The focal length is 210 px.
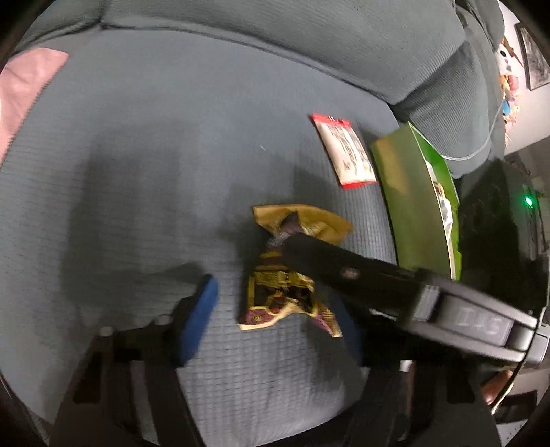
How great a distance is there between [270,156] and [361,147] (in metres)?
0.14

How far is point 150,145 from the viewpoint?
5.38 inches

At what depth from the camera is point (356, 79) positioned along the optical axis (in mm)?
326

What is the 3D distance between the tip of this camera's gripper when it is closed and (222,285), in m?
0.04

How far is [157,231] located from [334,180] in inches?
6.88

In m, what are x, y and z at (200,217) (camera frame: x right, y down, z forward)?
(-0.053, -0.005, 0.142)

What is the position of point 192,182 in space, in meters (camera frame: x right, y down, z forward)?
(-0.062, -0.031, 0.146)

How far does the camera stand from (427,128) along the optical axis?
43.3 centimetres

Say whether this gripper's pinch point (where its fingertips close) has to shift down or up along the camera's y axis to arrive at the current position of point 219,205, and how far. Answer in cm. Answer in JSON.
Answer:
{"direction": "up", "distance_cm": 4.9}

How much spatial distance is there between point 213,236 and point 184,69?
0.19 m

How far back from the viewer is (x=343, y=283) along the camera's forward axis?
85 mm

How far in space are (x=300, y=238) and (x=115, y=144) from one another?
15.7 centimetres

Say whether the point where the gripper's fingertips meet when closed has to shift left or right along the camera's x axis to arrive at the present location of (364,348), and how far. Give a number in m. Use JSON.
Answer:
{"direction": "right", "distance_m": 0.034}

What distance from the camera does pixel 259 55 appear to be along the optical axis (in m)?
0.24

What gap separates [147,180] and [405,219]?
10.56 inches

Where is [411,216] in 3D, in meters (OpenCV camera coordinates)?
(0.163, -0.009, 0.215)

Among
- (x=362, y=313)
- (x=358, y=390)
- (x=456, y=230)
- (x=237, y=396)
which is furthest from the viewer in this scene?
(x=456, y=230)

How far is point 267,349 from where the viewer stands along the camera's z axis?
0.14m

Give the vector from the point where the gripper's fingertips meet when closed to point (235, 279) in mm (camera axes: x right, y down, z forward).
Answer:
(-27, 3, 11)

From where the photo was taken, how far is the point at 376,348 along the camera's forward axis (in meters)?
0.06

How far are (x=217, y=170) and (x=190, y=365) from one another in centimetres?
14.5

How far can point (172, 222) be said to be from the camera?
0.13 metres

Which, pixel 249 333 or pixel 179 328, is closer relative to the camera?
pixel 179 328

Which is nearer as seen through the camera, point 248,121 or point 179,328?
point 179,328

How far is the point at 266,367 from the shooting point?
5.09 inches

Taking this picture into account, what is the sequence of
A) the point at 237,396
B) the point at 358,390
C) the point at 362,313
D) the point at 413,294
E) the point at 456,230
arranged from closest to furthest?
the point at 413,294 < the point at 362,313 < the point at 237,396 < the point at 358,390 < the point at 456,230
